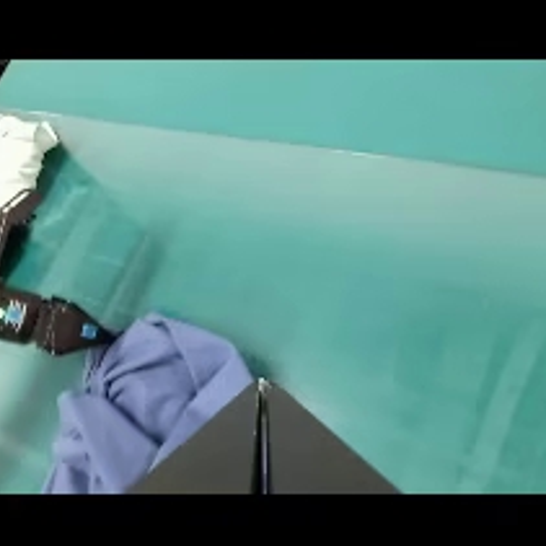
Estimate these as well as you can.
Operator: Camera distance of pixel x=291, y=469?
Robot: 4 inches
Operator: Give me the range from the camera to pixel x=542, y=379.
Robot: 22 inches
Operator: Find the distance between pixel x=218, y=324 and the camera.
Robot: 27 inches
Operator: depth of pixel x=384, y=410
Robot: 23 inches
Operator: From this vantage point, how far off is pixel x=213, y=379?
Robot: 24 inches
